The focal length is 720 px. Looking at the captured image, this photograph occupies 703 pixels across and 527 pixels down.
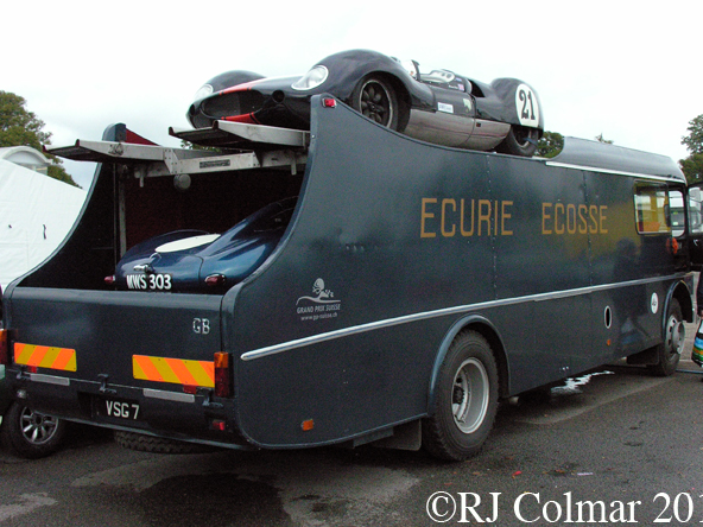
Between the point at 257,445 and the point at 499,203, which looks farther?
the point at 499,203

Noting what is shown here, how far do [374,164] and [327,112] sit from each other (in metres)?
0.54

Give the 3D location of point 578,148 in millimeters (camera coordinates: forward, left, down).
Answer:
(7356, -2327, -1173)

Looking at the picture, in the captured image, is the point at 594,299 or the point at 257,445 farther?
the point at 594,299

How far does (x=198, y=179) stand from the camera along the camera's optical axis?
607 cm

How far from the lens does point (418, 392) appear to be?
5.05 m

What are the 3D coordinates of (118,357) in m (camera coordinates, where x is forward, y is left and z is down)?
(4.40, 1.44, 0.58)

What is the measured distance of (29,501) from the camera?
16.0 feet

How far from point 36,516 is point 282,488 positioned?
161 centimetres

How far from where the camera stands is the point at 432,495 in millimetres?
4825

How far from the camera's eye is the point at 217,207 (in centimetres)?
628

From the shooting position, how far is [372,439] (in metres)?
4.77

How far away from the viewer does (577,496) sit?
4.80 meters

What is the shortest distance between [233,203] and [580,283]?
3.46 metres

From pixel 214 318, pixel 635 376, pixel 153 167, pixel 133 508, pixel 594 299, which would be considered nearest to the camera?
pixel 214 318

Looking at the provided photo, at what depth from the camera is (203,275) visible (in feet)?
14.7

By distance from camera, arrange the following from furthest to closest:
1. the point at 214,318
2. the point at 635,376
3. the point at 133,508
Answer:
the point at 635,376 → the point at 133,508 → the point at 214,318

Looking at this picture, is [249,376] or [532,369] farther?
[532,369]

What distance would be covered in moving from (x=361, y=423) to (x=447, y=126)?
2.72m

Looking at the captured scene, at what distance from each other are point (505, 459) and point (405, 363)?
1384 millimetres

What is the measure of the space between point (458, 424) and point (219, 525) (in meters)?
2.10

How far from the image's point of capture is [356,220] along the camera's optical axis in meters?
4.62

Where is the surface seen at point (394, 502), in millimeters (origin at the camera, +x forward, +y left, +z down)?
(4692, -284, 1568)
